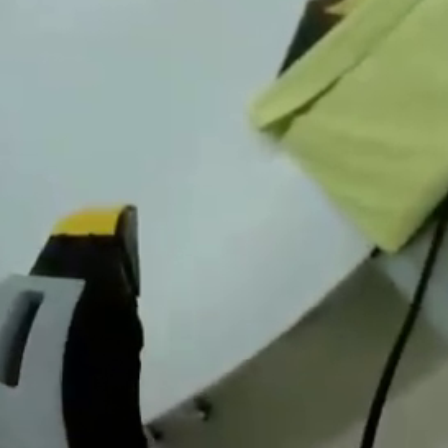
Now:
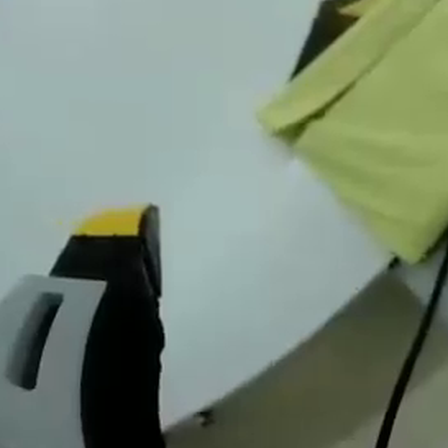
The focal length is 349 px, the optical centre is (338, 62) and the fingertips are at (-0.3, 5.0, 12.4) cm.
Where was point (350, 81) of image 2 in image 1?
[335, 77]
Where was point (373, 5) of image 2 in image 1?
[358, 4]
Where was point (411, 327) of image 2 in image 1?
[396, 318]
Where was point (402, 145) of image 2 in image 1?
[385, 139]
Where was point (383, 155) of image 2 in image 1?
[366, 149]
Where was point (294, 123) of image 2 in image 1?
[280, 119]
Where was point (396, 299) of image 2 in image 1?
[377, 289]
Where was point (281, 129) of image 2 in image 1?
[267, 125]
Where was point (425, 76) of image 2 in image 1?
[408, 72]
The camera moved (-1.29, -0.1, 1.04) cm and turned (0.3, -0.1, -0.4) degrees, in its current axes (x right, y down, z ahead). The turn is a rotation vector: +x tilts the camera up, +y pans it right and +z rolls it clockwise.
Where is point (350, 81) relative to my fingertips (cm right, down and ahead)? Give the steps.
Match in image 1: (335, 77)
Lens distortion: small
Corrected for the turn = (335, 77) rotated by (-0.3, 0.1, 0.4) degrees = (335, 79)
Disparity in x = 335 − 350 = -15 px
Pixels from centre = 335 − 338 = -3 px
Depth = (focal length × move right − pixels from centre × move ahead) / disparity = (349 × (-1.29) − (-3) × 1.04) / (-15) = (-450.21 − (-3.12)) / (-15) = -447.09 / (-15) = 29.8 cm
Right of the camera = (x − centre x) × depth / focal length = (350 − 338) × 29.8 / 349 = 1.0 cm
Down from the camera = (y − centre y) × depth / focal length = (81 − 62) × 29.8 / 349 = 1.6 cm
Offset = (right, down, depth) − fingertips = (1.0, 1.6, 29.8) − (-0.3, 5.0, 12.4) = (1.3, -3.4, 17.4) cm
Is that point where the fingertips would close? no
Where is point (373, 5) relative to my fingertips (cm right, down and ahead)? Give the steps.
Match in image 1: (358, 4)
Lens distortion: small
Corrected for the turn = (358, 4) rotated by (-0.3, 0.1, 0.4) degrees = (359, 6)
Disparity in x = 359 − 373 = -14 px
Pixels from centre = 359 − 338 = 21 px
Depth = (focal length × move right − pixels from centre × move ahead) / disparity = (349 × (-1.29) − 21 × 1.04) / (-14) = (-450.21 − 21.84) / (-14) = -472.05 / (-14) = 33.7 cm
Right of the camera = (x − centre x) × depth / focal length = (373 − 338) × 33.7 / 349 = 3.4 cm
Down from the camera = (y − centre y) × depth / focal length = (5 − 62) × 33.7 / 349 = -5.5 cm
Offset = (right, down, depth) − fingertips = (3.4, -5.5, 33.7) − (-0.3, 5.0, 12.4) = (3.7, -10.5, 21.3) cm
Is that point where the fingertips would close? no
